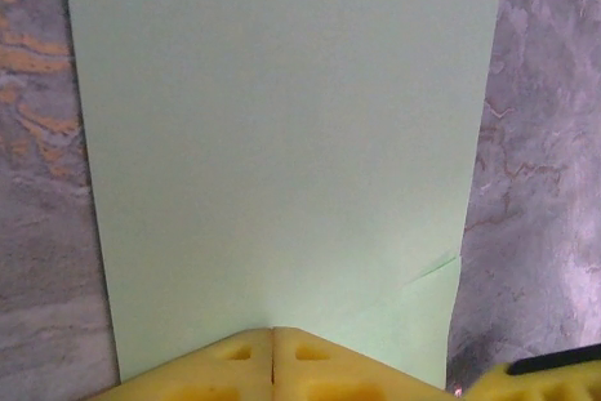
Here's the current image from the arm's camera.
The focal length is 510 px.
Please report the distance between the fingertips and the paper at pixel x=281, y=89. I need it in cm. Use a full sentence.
The straight-line distance between the gripper tips and the paper at pixel x=281, y=89 is 4.9 centimeters.
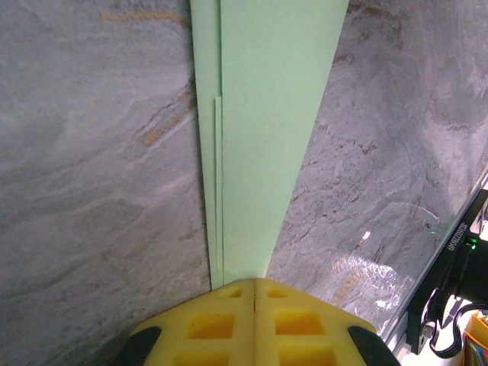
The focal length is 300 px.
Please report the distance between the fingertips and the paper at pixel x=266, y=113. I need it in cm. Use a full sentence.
The straight-line distance between the gripper tips and the paper at pixel x=266, y=113 is 5.5 centimeters.
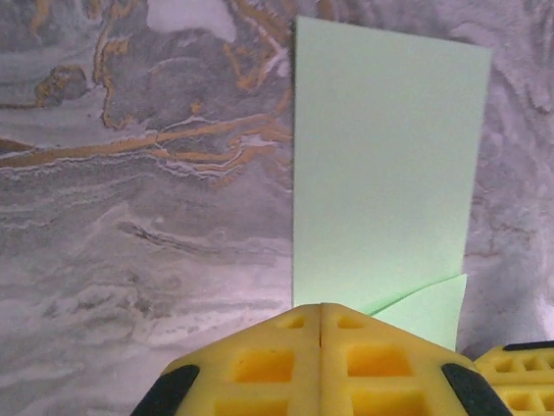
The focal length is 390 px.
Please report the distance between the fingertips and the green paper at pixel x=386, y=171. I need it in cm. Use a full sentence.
The straight-line distance between the gripper tips and the green paper at pixel x=386, y=171 is 6.9 centimeters.
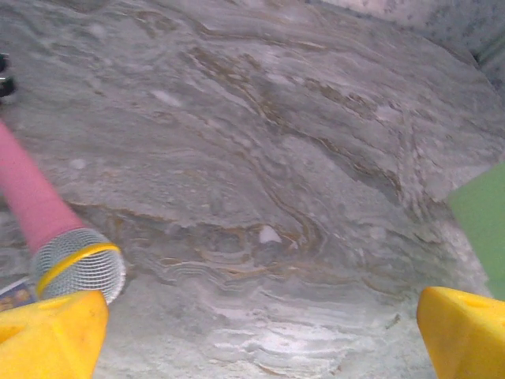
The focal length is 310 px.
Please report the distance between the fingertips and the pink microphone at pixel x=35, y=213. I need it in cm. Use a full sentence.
The straight-line distance between the gripper tips and the pink microphone at pixel x=35, y=213 is 18.8 centimeters.
